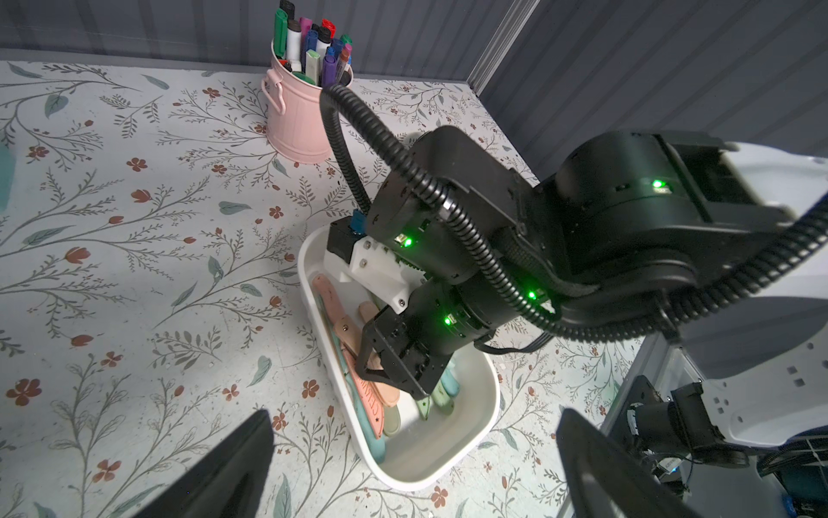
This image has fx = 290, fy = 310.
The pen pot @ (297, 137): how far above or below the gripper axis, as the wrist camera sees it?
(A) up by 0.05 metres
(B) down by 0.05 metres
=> A
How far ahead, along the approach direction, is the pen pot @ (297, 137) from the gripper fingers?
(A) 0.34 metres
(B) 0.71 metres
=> A
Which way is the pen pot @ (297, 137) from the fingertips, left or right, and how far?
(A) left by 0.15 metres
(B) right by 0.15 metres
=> A
